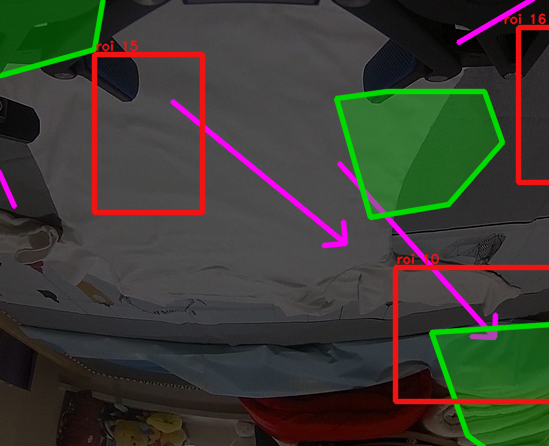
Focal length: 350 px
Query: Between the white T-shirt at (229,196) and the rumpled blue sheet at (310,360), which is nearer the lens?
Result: The white T-shirt.
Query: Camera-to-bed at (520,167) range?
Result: 37.2 cm.
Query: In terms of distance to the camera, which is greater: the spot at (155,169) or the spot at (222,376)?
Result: The spot at (222,376).
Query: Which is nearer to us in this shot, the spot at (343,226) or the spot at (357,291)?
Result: The spot at (343,226).
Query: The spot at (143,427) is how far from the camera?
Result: 138.6 cm.
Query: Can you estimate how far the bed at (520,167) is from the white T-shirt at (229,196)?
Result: 38.2 cm.
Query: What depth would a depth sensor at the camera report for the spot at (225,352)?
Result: 88.3 cm.
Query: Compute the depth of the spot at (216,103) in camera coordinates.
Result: 30.5 cm.
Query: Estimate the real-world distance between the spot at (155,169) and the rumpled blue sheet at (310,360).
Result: 69.5 cm.
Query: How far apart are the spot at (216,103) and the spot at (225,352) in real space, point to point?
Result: 74.2 cm.
